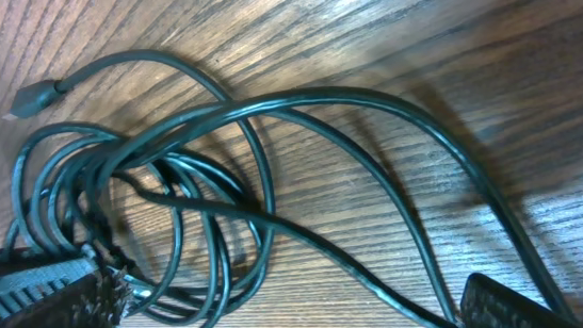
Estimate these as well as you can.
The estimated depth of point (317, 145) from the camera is 12.5 centimeters.
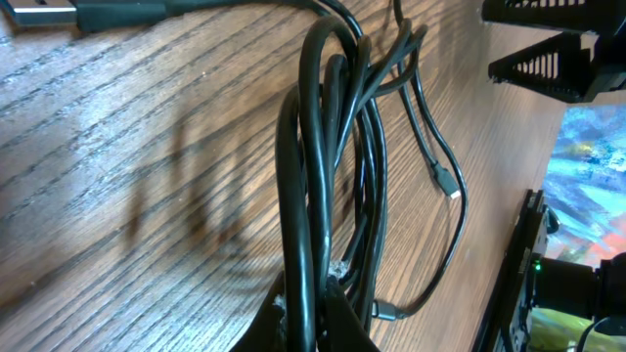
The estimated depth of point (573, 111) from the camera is 78.6 centimeters.
